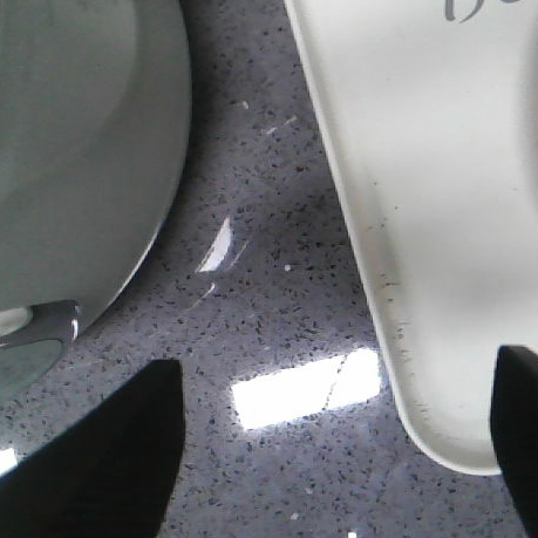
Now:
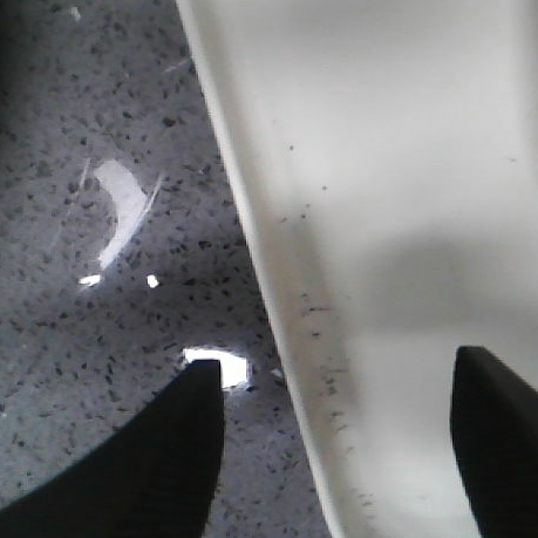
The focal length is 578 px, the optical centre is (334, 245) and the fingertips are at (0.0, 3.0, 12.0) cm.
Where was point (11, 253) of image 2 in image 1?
[200, 251]
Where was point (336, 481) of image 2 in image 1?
[405, 396]
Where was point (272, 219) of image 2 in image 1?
[364, 227]
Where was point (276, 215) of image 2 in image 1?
[366, 225]
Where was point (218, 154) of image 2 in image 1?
[330, 187]
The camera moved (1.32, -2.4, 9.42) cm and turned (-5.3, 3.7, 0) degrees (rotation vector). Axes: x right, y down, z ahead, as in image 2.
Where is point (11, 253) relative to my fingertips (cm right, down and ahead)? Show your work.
Same point in image 1: (200, 251)
Lens distortion: small
With the camera's turn undone = (200, 251) rotated by (5.3, -3.7, 0) degrees = (159, 197)
Disparity in x = 159 - 11 = 148 px
Pixels from centre = 159 - 334 = -175 px
Depth = (focal length * move right - pixels from centre * move ahead) / disparity = (578 * 1.32 - (-175) * 9.42) / 148 = (762.96 - (-1648.5)) / 148 = 2411.46 / 148 = 16.3 cm
Right of the camera = (x - centre x) * depth / focal length = (11 - 334) * 16.3 / 578 = -9.1 cm
Down from the camera = (y - centre y) * depth / focal length = (253 - 245) * 16.3 / 578 = 0.2 cm
From the fingertips = (right, down, depth) - fingertips = (-9.1, 0.2, 16.3) - (0.0, 3.0, 12.0) = (-9.1, -2.8, 4.3) cm
Between the fingers? no
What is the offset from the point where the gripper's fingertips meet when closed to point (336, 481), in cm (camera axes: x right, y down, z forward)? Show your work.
Same point in image 1: (405, 396)
Lens distortion: small
With the camera's turn undone = (405, 396) rotated by (5.3, -3.7, 0) degrees = (366, 339)
Disparity in y = 339 - 481 = -142 px
Pixels from centre = 339 - 245 = 94 px
Depth = (focal length * move down - pixels from centre * move ahead) / disparity = (578 * (-2.4) - 94 * 9.42) / (-142) = (-1387.2 - 885.48) / (-142) = -2272.68 / (-142) = 16.0 cm
Right of the camera = (x - centre x) * depth / focal length = (336 - 334) * 16.0 / 578 = 0.1 cm
Down from the camera = (y - centre y) * depth / focal length = (481 - 245) * 16.0 / 578 = 6.5 cm
From the fingertips = (right, down, depth) - fingertips = (0.1, 6.5, 16.0) - (0.0, 3.0, 12.0) = (0.1, 3.5, 4.0) cm
Between the fingers? no
